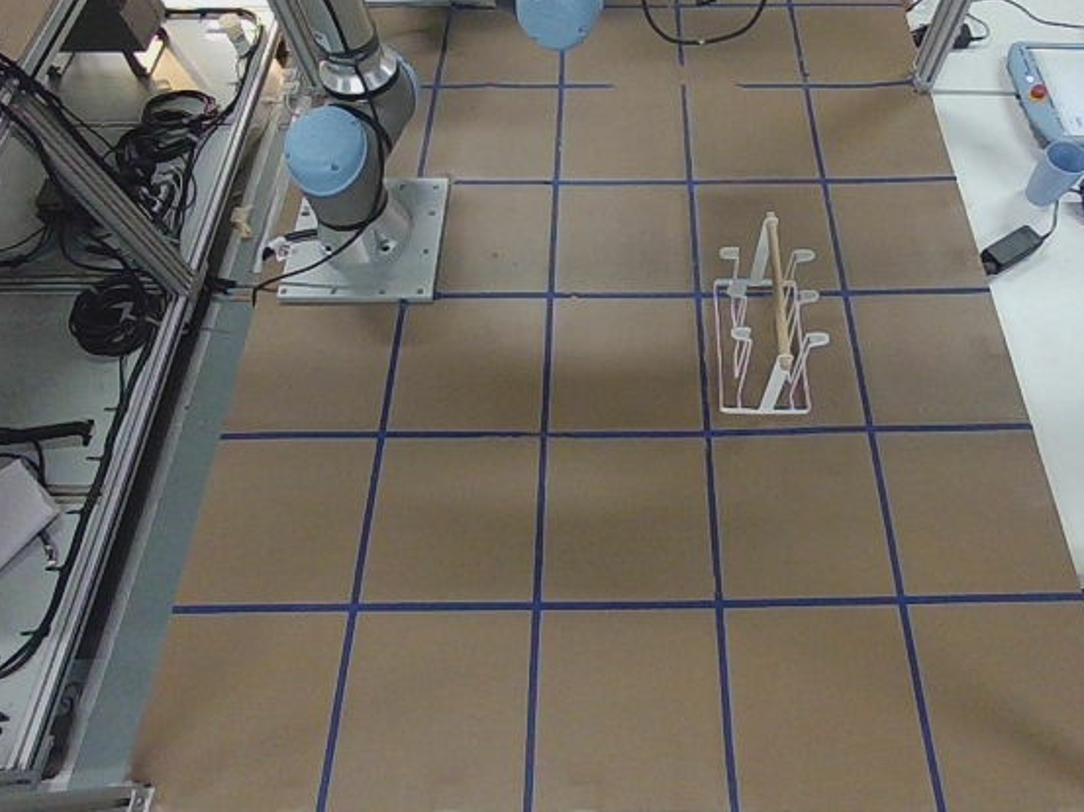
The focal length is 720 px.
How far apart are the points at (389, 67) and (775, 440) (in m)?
0.793
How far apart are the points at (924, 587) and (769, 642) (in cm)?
22.0
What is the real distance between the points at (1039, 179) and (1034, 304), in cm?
23.9
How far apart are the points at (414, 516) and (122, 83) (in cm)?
215.3
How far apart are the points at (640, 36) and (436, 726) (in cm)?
127.5
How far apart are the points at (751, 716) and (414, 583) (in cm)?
45.9
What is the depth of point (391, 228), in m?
1.169
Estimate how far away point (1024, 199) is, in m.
1.361
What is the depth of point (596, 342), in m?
1.136
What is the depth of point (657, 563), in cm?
96.9
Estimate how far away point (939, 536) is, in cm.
98.2
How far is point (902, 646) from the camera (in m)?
0.913
